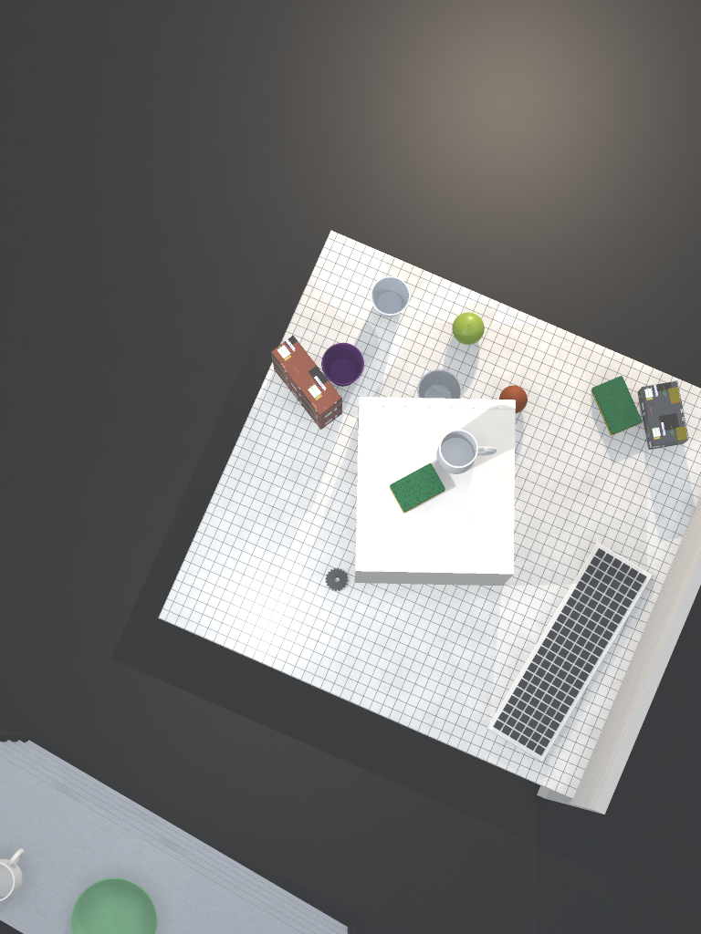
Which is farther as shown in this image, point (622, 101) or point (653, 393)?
point (622, 101)

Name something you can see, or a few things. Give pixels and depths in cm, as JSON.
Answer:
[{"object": "cup", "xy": [439, 385], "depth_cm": 464.8}, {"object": "keyboard", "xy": [570, 651], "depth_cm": 457.4}]

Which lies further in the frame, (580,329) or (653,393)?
(580,329)

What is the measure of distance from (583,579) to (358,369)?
61.7 cm

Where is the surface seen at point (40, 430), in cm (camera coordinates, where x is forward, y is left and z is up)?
(545.1, 73.5, 8.8)

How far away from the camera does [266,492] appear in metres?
4.625

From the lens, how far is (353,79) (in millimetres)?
5556

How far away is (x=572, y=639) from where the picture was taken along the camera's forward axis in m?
4.574

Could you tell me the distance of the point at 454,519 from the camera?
430.3cm

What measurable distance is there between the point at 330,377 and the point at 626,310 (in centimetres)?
111.0

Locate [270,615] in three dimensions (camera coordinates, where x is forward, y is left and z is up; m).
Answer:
(4.595, 0.160, -0.297)

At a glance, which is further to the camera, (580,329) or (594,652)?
(580,329)

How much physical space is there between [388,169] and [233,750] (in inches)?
56.54

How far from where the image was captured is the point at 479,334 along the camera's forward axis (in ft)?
15.142

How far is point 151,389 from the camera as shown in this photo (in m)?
5.464

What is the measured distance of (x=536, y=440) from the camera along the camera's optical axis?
4.639 meters

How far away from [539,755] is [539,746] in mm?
18

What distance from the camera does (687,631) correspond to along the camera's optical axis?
17.712ft
